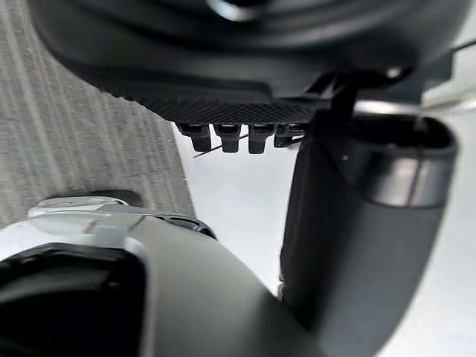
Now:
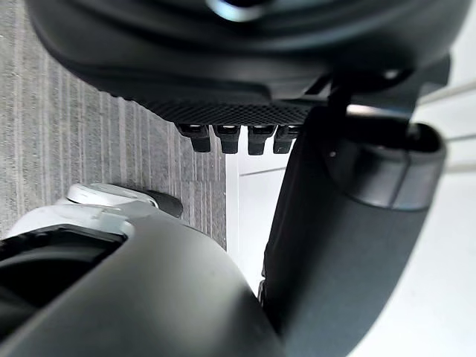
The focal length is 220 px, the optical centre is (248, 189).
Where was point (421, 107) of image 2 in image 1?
hidden
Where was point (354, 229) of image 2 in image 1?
moved
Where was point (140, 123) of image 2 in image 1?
[61, 119]
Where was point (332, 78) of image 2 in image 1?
on the gripper
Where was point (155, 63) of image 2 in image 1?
on the gripper
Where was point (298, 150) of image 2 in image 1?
on the gripper
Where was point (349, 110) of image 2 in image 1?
moved
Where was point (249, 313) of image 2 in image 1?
on the gripper
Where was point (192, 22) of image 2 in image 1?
on the gripper
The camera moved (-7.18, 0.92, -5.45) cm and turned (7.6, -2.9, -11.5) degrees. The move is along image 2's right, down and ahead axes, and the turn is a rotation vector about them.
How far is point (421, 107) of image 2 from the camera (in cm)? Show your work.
Match in image 1: hidden, so can't triangulate
Depth by eye: about 20.9 cm
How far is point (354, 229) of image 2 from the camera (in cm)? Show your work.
Match in image 1: it moved, so can't triangulate
Depth by eye: about 4.7 cm
